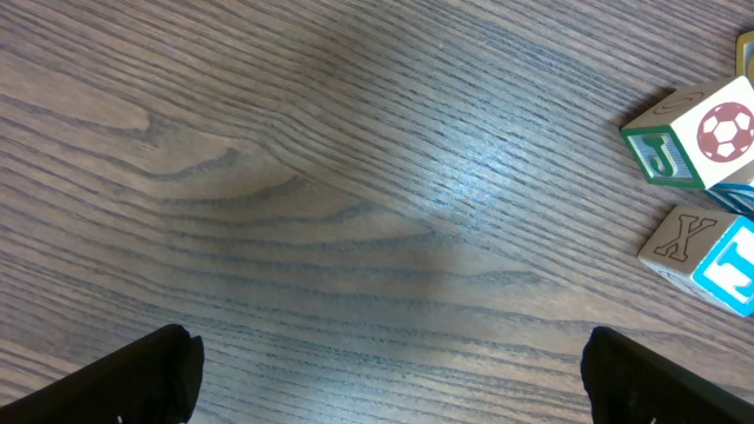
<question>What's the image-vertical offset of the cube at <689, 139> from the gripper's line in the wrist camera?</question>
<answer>Up: 36 millimetres</answer>
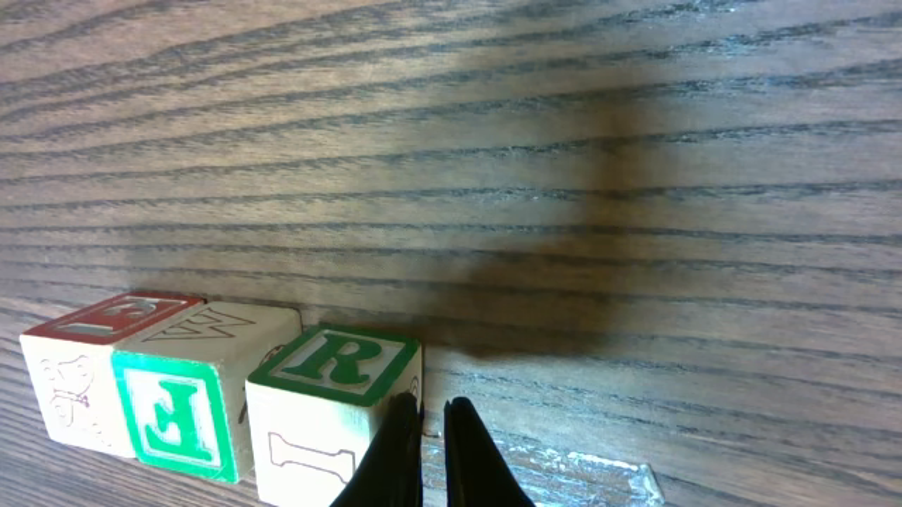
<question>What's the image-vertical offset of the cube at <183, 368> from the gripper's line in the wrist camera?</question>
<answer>Up: 8 millimetres</answer>
